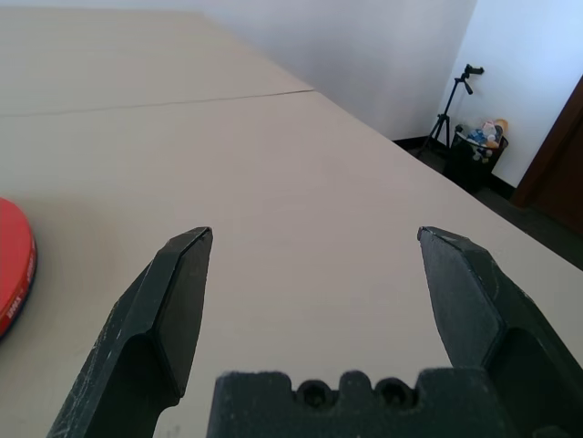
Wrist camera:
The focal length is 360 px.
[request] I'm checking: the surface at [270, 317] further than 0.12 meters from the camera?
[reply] Yes
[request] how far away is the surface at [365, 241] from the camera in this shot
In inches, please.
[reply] 10.1 inches
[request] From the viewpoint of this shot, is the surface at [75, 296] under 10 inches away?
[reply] Yes
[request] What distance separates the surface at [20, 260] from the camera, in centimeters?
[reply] 19.7 centimeters
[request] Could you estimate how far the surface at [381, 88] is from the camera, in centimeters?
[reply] 196.3 centimeters
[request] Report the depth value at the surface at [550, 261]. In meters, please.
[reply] 0.258 meters
